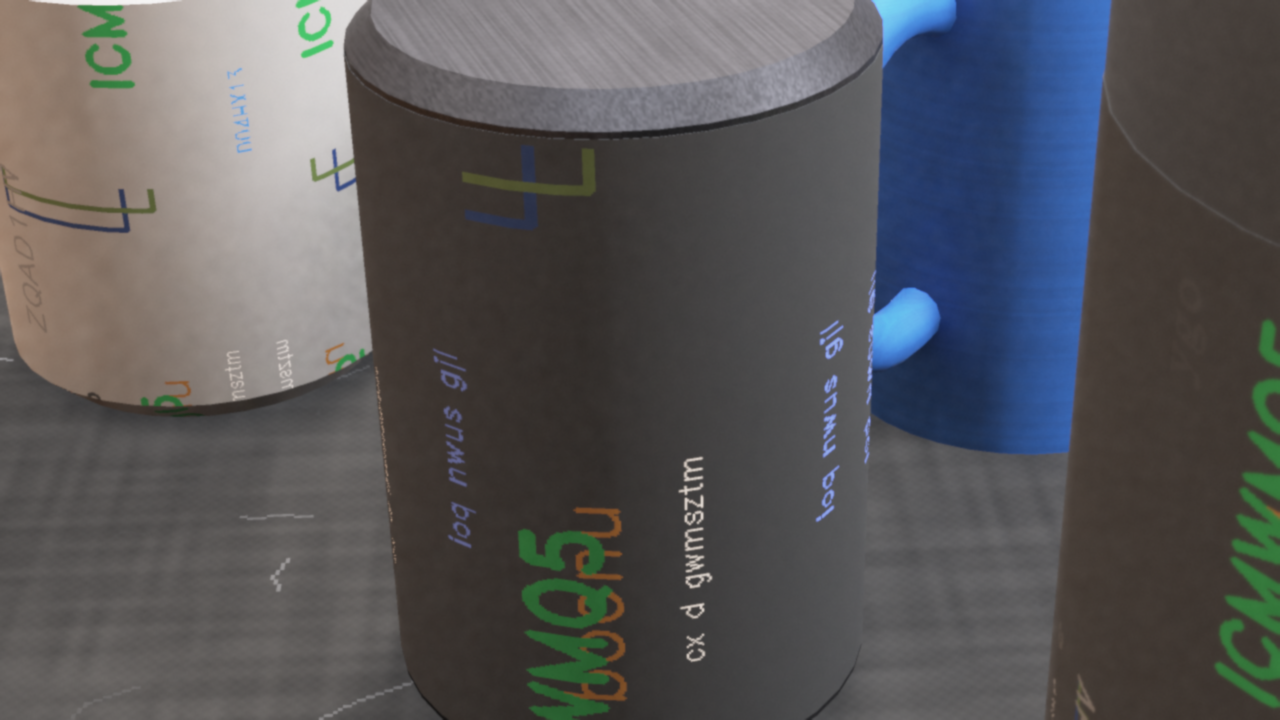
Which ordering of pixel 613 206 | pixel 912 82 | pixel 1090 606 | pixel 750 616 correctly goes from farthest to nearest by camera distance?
pixel 912 82, pixel 750 616, pixel 613 206, pixel 1090 606

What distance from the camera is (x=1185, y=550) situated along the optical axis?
0.148 meters

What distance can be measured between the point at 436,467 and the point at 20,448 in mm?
137

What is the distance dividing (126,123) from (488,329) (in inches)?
4.88

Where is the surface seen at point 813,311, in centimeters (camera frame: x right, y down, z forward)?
(2.3, -0.7, 28.4)

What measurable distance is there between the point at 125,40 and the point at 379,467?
0.089 metres

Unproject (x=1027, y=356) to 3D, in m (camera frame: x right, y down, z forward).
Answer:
(0.070, -0.001, 0.381)

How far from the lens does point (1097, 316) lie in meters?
0.157

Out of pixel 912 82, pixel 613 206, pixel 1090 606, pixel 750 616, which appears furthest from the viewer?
pixel 912 82

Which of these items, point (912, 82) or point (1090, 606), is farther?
point (912, 82)

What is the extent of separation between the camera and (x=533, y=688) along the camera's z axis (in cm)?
30.5

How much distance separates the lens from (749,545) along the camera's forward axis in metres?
0.295

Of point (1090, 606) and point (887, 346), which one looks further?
point (887, 346)

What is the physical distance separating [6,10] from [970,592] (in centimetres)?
19.4

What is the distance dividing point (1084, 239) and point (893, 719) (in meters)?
0.096

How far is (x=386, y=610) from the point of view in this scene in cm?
35.4

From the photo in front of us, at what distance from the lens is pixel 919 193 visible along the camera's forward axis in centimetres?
37.4

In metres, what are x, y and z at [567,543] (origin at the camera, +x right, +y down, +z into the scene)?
(-0.010, 0.025, 0.291)

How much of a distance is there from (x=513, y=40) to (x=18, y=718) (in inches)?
5.43

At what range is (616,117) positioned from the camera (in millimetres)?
260

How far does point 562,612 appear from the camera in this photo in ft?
0.974

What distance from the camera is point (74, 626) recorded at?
35.2 centimetres

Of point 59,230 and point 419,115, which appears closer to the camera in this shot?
point 419,115
